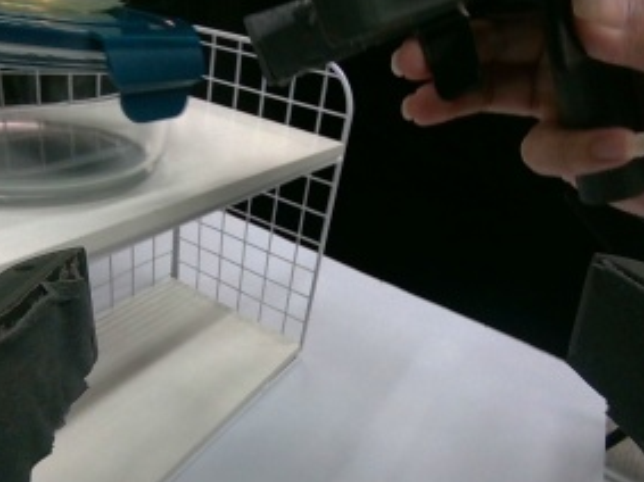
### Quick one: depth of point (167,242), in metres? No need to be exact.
0.57 m

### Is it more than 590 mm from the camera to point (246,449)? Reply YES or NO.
NO

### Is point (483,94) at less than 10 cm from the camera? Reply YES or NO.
NO

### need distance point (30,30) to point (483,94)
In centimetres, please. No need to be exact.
16 cm

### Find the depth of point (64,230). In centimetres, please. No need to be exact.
18 cm

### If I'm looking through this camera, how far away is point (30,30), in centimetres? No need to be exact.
15 cm

